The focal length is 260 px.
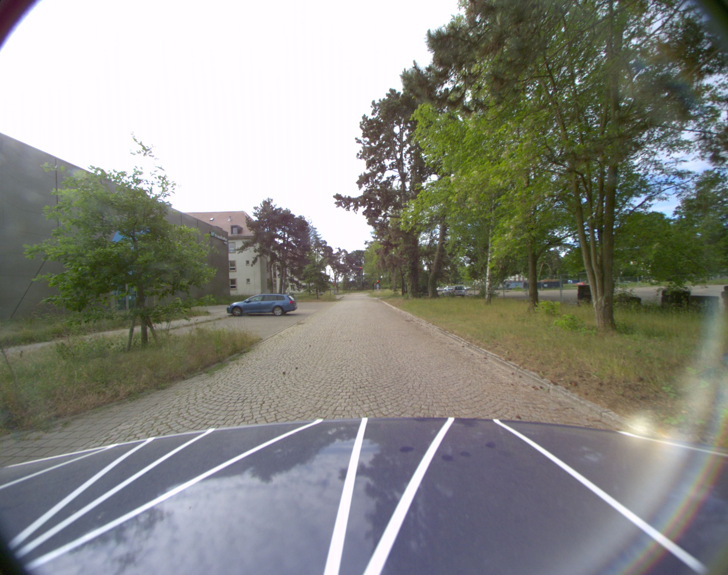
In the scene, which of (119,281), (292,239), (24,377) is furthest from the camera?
(292,239)

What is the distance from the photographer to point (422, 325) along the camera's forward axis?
11176 millimetres

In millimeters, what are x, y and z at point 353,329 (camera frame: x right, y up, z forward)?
(-480, -1601, 10467)

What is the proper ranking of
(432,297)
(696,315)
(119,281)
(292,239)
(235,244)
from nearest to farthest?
(119,281)
(696,315)
(432,297)
(292,239)
(235,244)

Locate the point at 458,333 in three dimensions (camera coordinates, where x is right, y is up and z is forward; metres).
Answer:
(2.96, -1.37, 8.10)

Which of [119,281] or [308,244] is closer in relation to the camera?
[119,281]

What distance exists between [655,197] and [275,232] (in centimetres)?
4982

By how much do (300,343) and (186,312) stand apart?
11.0 ft

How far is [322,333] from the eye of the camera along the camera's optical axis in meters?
10.2

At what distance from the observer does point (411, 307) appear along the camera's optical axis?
1690 cm

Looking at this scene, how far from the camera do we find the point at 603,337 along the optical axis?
6.10 m

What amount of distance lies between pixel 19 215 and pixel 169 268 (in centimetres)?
1592

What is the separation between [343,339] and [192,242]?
5567 millimetres

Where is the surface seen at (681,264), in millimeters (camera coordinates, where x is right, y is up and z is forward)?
(9865, 821, 7974)

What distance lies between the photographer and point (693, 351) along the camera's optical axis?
15.3 feet

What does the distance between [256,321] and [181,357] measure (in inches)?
383

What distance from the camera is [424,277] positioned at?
31.0 m

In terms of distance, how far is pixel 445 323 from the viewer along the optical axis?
10.3 meters

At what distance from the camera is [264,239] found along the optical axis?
45673 mm

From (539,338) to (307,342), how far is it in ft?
21.8

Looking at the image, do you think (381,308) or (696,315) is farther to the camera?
(381,308)

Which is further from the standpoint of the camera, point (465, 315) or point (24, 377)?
point (465, 315)

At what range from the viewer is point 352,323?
41.7 feet
